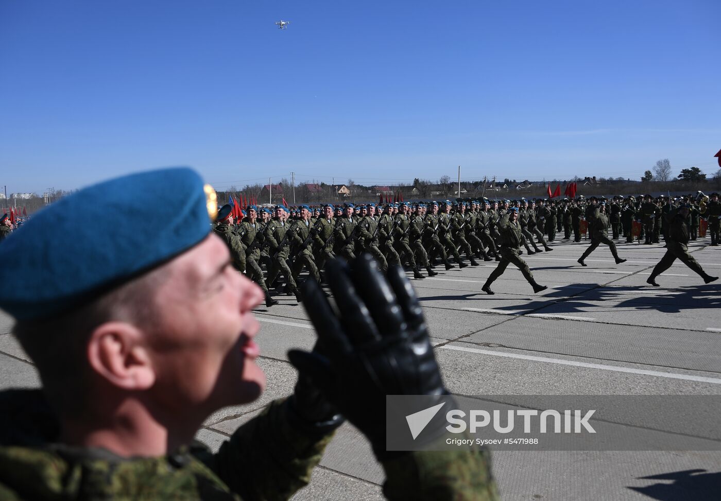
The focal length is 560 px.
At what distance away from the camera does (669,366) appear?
5871 millimetres

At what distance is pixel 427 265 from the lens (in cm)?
1427

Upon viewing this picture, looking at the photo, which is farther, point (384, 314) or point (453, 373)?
point (453, 373)

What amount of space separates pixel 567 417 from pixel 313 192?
7427cm

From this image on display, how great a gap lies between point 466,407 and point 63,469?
4.31 meters

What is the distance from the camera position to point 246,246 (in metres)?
11.8

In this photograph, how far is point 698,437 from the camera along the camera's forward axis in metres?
4.09

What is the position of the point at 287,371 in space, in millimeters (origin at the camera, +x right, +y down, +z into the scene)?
(-770, 1279, 5891)

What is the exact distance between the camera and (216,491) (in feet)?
3.16

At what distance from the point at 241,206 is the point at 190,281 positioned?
23602 mm

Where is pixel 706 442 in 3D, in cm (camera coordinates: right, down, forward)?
(249, 138, 401)

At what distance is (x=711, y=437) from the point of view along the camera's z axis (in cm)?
409

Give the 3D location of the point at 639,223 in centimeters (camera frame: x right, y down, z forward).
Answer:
(1141, -110, 2281)

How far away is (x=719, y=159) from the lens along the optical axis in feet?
41.7

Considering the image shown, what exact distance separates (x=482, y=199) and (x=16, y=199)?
68476mm

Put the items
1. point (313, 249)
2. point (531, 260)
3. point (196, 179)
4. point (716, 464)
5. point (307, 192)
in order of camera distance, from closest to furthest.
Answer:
point (196, 179) < point (716, 464) < point (313, 249) < point (531, 260) < point (307, 192)

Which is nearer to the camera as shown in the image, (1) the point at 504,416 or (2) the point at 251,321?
(2) the point at 251,321

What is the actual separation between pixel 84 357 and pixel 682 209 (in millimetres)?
11499

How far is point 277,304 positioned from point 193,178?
9.62 metres

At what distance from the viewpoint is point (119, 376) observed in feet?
2.75

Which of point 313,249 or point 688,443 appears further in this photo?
point 313,249

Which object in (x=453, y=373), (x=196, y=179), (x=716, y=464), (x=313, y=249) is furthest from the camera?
(x=313, y=249)

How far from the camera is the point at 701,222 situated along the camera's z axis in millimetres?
23938
